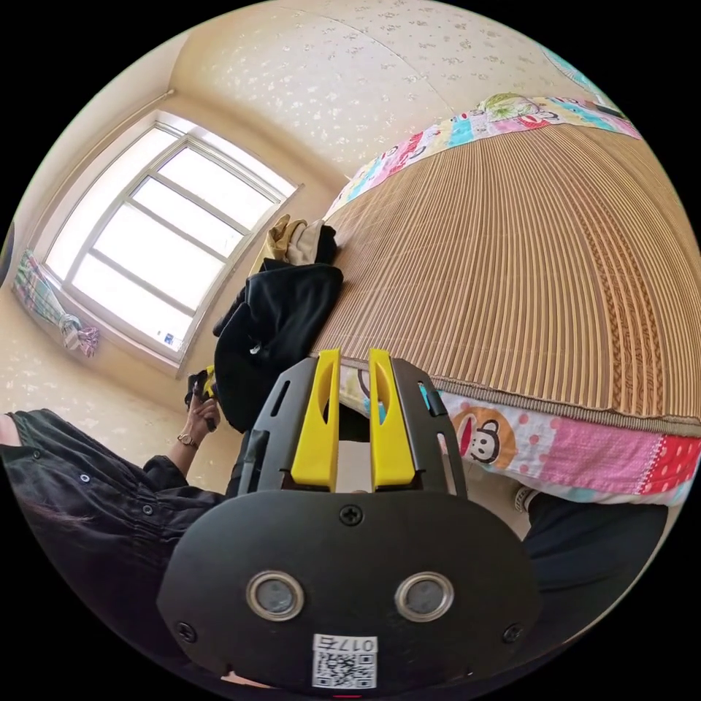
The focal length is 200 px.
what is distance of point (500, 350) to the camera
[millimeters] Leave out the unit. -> 191
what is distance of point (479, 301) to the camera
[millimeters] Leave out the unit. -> 234
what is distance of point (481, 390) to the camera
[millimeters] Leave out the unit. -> 191
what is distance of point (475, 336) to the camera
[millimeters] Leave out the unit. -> 221
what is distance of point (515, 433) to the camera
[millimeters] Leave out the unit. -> 157
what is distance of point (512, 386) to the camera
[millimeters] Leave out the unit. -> 167
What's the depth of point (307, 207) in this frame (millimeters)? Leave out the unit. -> 1603
